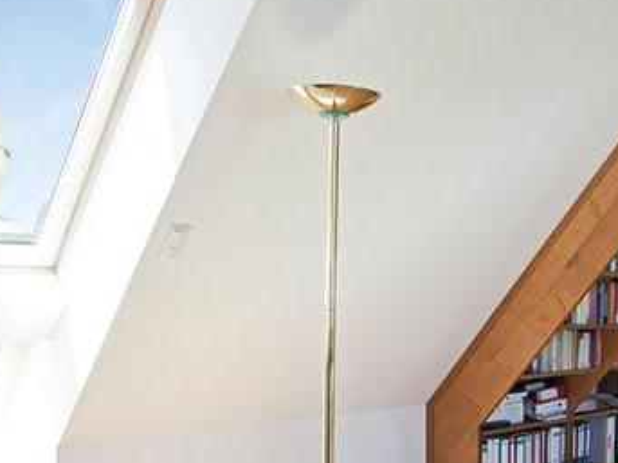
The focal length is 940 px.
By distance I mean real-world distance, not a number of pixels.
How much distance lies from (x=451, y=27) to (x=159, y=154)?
938mm

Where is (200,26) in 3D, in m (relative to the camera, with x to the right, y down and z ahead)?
(-0.29, -0.55, 2.60)

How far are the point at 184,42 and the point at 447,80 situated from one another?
0.85 m

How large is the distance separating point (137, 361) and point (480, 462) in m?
1.91

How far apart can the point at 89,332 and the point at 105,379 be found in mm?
175

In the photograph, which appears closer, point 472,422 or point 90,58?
point 90,58

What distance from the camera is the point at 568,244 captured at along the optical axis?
13.3ft

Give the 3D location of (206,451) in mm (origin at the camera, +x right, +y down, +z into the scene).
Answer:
(-411, 880, 3723)

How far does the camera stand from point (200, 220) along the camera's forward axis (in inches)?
113

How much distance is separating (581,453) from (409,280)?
1.97m

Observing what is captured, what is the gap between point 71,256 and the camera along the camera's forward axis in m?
3.20

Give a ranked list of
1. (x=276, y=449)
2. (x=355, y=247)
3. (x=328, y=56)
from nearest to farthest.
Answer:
1. (x=328, y=56)
2. (x=355, y=247)
3. (x=276, y=449)

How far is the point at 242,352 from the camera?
3.47m

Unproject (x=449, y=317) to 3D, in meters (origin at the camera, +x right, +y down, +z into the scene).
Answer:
(0.62, 0.38, 4.11)

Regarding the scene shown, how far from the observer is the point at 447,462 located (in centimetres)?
447

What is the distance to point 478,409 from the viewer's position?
433 centimetres

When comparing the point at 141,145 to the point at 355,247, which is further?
the point at 355,247

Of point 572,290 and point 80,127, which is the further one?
point 572,290

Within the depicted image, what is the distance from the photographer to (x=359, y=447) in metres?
4.26

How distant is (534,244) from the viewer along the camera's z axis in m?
4.10

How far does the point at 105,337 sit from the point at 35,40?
0.93 metres

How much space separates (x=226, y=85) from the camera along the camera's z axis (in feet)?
8.40

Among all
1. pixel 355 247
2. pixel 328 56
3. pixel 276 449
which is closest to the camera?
pixel 328 56
